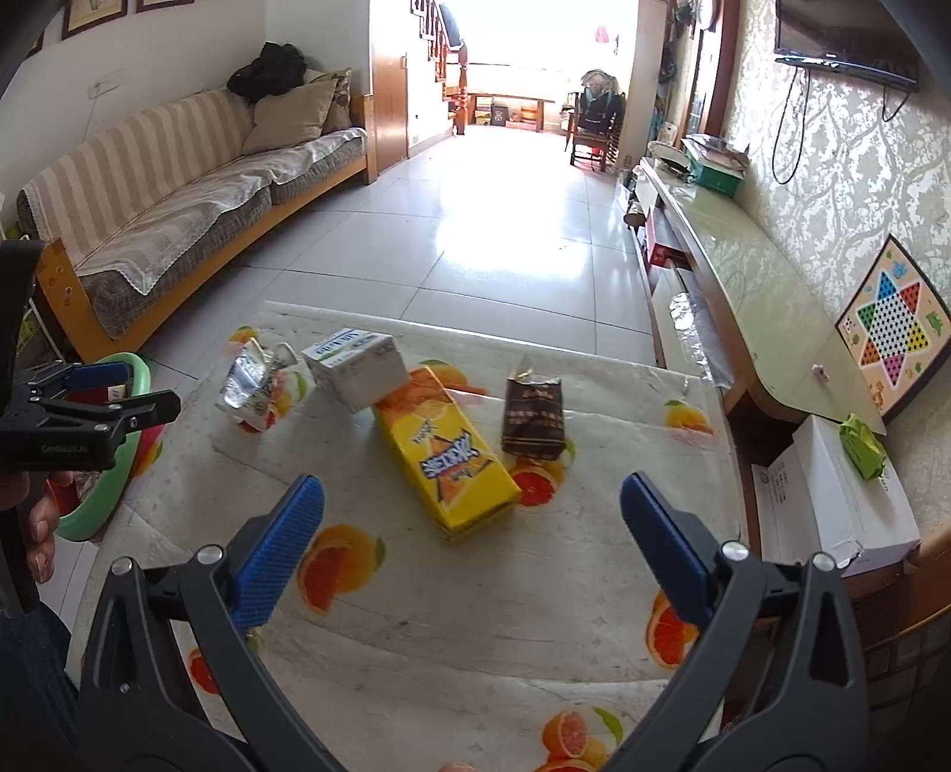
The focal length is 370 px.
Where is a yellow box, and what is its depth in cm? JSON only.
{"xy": [463, 486], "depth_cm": 22.6}
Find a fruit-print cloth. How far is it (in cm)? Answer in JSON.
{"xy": [453, 649], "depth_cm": 18.1}
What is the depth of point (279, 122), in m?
1.387
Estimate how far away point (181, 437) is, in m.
0.269
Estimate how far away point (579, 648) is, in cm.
18.0
